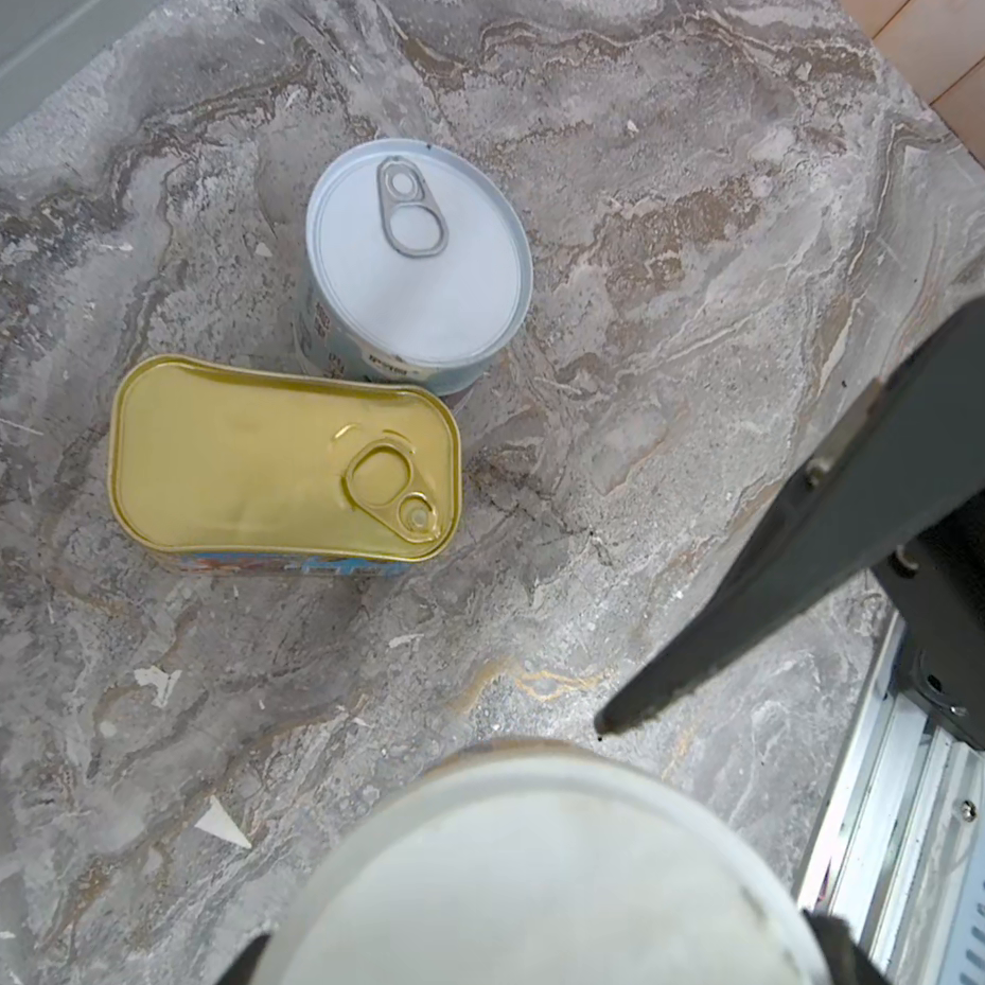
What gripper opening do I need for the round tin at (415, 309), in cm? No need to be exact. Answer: 7 cm.
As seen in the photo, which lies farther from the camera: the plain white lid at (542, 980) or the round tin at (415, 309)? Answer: The round tin.
